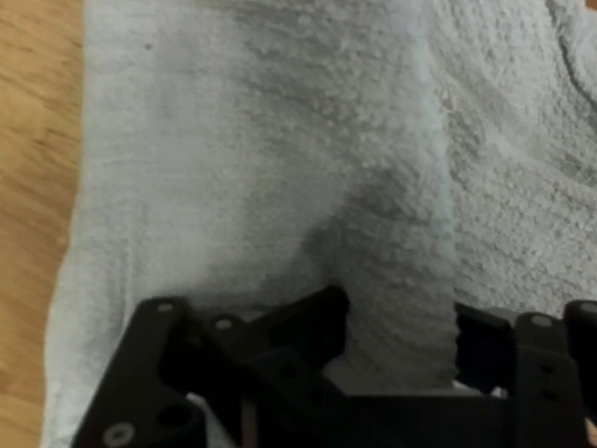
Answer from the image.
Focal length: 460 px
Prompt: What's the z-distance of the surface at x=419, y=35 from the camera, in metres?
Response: around 0.126m

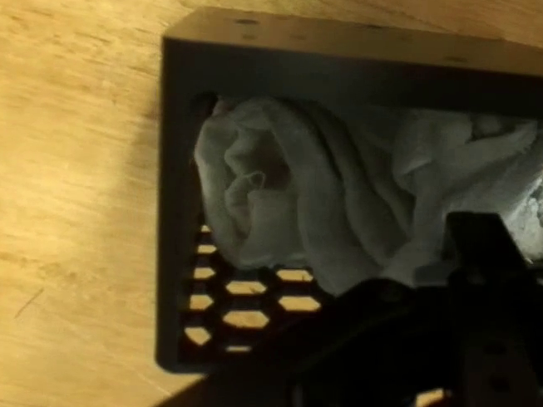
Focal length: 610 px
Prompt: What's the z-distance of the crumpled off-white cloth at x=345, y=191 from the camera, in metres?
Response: around 0.195m

